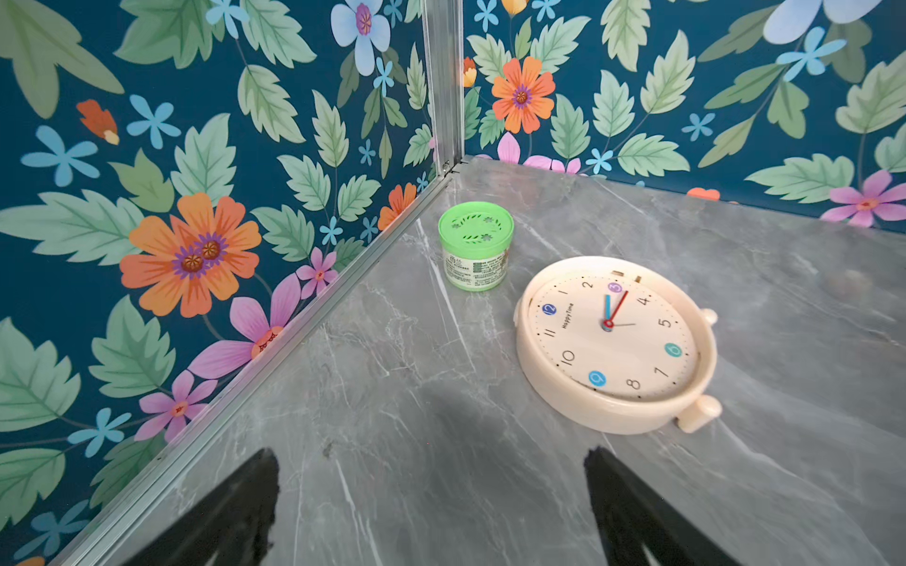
Tell me the sideways distance I'd have to cover to line up with the green-lidded jar at (475, 245). A rough figure will do. Write numbers in words.

right by three centimetres

Horizontally speaking, is the cream alarm clock at (614, 342) right of the tool tip? Write 1 for yes and 0 for no.

1

Find the distance between the green-lidded jar at (475, 245) and the camera. A rough figure will do. Write numbers in words.

twenty-seven centimetres

